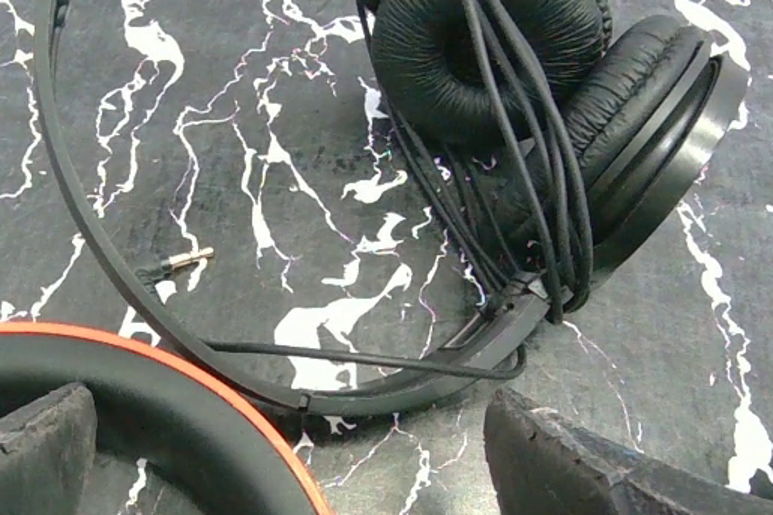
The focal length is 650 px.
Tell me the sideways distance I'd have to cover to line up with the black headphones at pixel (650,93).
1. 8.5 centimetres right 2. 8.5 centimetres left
1
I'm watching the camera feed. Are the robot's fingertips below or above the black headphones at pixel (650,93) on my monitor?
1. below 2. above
1
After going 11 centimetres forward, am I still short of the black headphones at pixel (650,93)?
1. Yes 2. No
2
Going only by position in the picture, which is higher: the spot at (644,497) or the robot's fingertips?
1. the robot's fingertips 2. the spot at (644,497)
1
